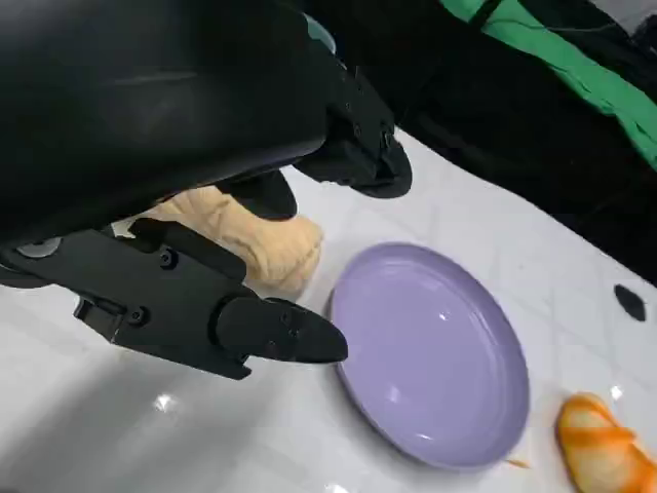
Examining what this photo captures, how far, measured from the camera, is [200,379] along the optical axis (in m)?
0.262

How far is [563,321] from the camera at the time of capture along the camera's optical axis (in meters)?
0.462

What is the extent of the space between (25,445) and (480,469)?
11.06 inches

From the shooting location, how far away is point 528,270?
0.491m

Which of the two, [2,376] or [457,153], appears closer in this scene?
[2,376]

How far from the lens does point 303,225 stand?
31.2cm

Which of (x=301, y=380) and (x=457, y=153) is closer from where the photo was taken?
(x=301, y=380)

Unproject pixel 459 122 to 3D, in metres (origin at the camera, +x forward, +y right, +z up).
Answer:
(0.806, 0.250, 0.251)

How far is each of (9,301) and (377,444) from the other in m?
0.255

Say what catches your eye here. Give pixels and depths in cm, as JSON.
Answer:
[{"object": "towel", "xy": [246, 238], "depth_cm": 28.7}, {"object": "plate", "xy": [432, 354], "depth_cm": 34.9}]

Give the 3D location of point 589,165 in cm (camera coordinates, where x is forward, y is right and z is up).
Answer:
(75.6, 48.3, 15.6)

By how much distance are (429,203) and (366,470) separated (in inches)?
12.11

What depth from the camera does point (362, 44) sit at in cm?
79.0

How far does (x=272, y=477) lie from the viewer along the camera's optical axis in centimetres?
24.7

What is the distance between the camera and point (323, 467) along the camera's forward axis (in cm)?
26.3

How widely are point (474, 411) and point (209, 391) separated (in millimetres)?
214

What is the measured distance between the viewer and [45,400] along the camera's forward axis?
22.1 centimetres
